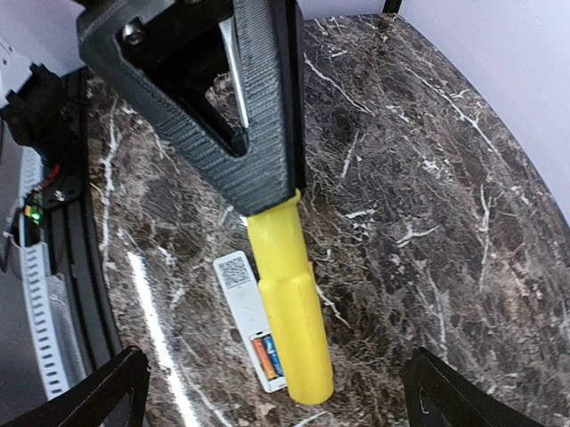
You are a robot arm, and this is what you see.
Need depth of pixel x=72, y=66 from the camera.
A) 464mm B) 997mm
A

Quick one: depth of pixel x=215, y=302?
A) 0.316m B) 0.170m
A

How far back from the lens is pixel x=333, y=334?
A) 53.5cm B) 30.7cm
B

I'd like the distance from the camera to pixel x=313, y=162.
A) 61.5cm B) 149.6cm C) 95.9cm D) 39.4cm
D

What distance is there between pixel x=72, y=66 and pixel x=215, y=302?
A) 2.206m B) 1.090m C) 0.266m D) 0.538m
D

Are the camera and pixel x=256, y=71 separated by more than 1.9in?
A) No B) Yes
B

